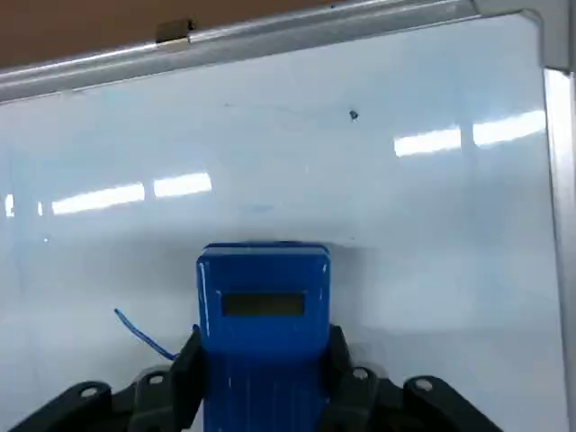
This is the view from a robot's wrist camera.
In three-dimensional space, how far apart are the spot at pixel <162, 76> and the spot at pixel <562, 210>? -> about 18.7 centimeters
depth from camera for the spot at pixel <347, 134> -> about 15.4 centimeters
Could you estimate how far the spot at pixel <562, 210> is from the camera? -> about 14.1 centimeters
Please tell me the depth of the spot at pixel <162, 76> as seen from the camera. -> about 16.7 centimeters
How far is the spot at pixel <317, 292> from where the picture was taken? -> about 12.8 centimeters
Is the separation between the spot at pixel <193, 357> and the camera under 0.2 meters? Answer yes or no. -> yes
